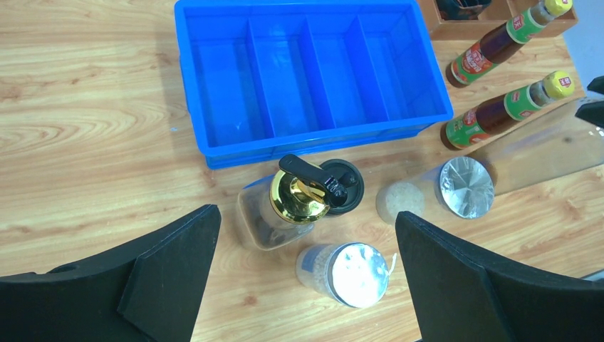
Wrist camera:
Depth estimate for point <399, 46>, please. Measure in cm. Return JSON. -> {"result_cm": 50.2}
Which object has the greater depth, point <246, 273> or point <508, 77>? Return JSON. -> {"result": "point <508, 77>"}
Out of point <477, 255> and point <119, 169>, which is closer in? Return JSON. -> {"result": "point <477, 255>"}
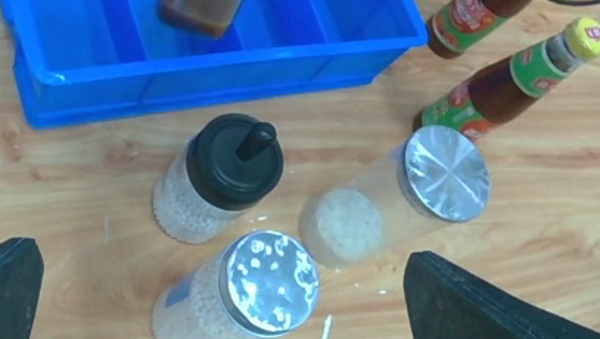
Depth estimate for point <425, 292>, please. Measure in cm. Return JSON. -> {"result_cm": 13.7}
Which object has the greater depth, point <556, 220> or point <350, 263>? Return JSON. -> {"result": "point <556, 220>"}
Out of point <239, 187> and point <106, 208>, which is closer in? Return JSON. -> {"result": "point <239, 187>"}
